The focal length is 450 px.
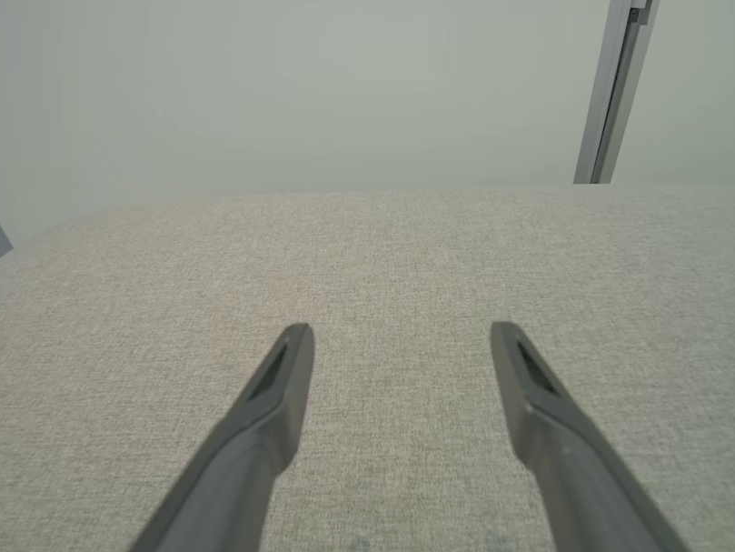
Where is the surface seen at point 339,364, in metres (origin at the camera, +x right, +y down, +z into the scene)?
(-0.013, 0.044, 0.221)

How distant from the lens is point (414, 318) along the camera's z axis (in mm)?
243

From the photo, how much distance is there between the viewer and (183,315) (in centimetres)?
26.9

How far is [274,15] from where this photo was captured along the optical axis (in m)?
0.589

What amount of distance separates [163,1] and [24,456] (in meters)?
0.582

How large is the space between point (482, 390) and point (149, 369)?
16.7 cm

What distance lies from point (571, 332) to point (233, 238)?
25.3 centimetres

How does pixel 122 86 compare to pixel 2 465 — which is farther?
pixel 122 86

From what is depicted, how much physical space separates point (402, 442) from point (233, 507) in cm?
12.6

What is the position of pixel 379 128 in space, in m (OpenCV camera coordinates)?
(0.019, -0.213, 0.658)

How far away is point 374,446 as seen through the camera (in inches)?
7.09

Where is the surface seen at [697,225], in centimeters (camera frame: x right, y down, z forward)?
(24.6, -3.9, 30.7)

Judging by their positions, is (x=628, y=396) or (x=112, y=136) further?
(x=112, y=136)

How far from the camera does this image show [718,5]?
0.544 meters

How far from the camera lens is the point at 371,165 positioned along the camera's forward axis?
688 mm

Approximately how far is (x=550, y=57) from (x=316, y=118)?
0.334 m

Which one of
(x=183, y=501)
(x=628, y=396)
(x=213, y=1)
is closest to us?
(x=183, y=501)

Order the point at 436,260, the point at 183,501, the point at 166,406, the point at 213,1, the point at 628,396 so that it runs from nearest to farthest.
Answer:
the point at 183,501 → the point at 628,396 → the point at 166,406 → the point at 436,260 → the point at 213,1

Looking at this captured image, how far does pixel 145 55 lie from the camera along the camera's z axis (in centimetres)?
62.1

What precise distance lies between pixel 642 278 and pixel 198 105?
0.615 meters

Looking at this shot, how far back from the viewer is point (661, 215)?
32.6cm

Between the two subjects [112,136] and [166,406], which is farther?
[112,136]

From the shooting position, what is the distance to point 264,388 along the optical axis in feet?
0.281
